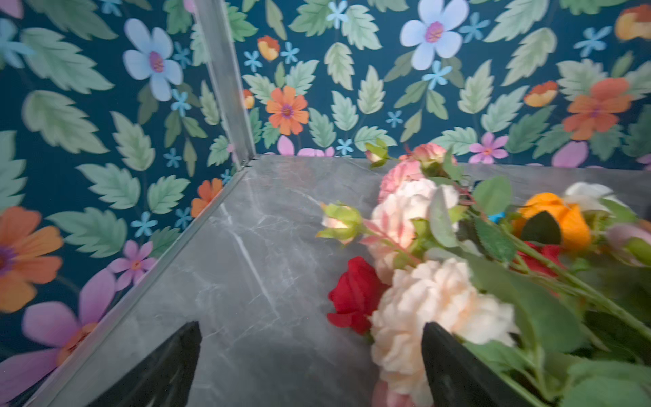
Best lateral move for the gripper to clear the red rose near (x=355, y=292): left.
the red rose near (x=355, y=292) is the destination; in depth from the camera, the peach bloom near (x=433, y=299) goes farther
The gripper lines up with the peach bloom near (x=433, y=299) by moving to the right.
